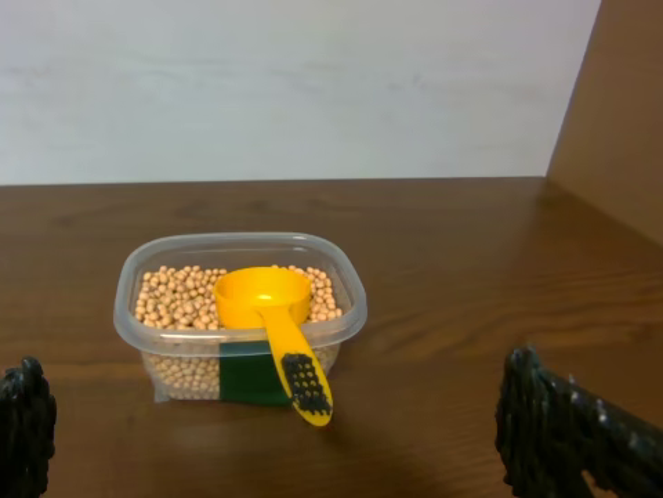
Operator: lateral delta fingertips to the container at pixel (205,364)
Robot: 38 millimetres to the left
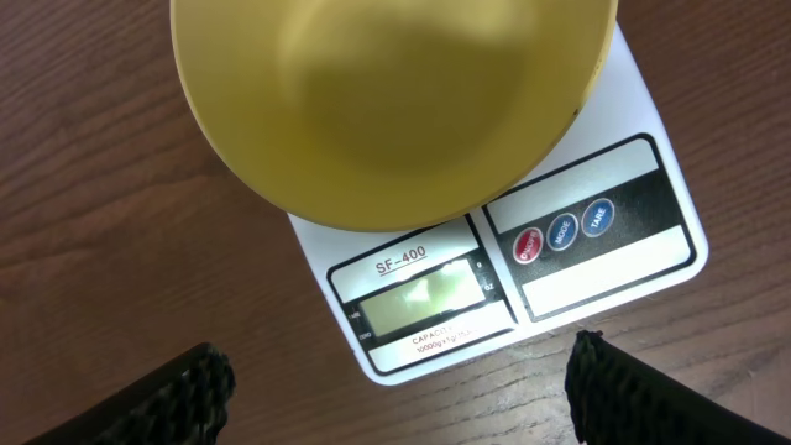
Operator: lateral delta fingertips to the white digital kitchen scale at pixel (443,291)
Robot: 20 millimetres to the right
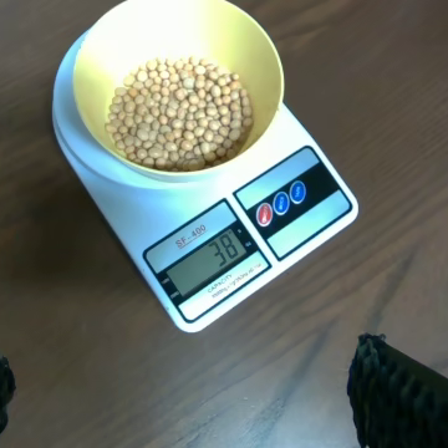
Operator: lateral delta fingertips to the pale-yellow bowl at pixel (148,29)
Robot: 21 millimetres to the left
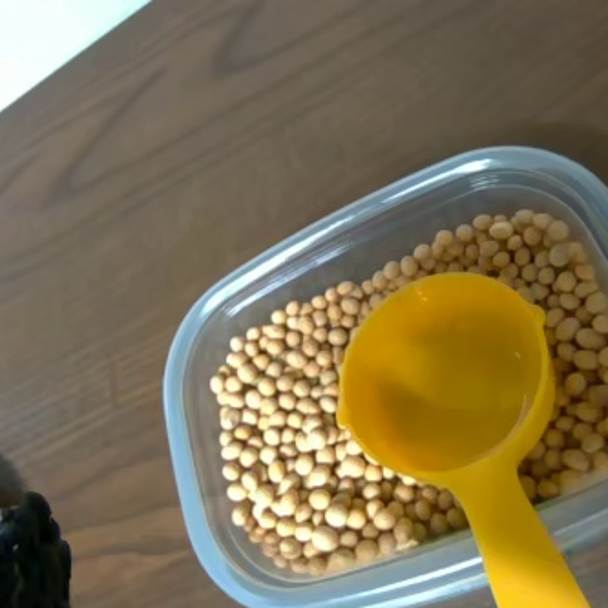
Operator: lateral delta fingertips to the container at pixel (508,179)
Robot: 54 millimetres to the right
